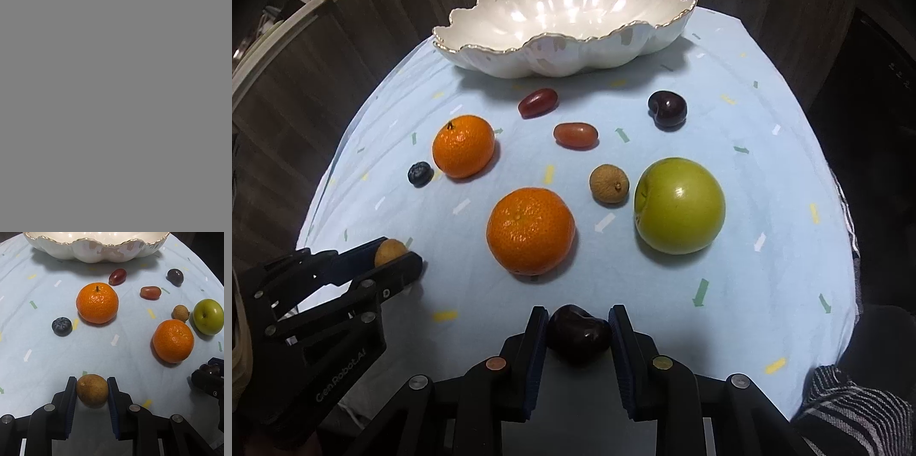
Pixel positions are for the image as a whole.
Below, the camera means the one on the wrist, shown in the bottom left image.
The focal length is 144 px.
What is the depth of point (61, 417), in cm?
7.0
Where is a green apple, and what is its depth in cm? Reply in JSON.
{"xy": [209, 317], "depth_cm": 12.8}
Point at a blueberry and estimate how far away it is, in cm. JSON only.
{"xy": [61, 326], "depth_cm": 15.1}
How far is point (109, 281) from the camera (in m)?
0.190
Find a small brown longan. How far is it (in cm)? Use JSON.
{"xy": [91, 389], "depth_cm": 10.1}
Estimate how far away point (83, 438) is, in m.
0.110
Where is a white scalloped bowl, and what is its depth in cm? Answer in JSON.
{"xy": [55, 248], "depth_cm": 16.2}
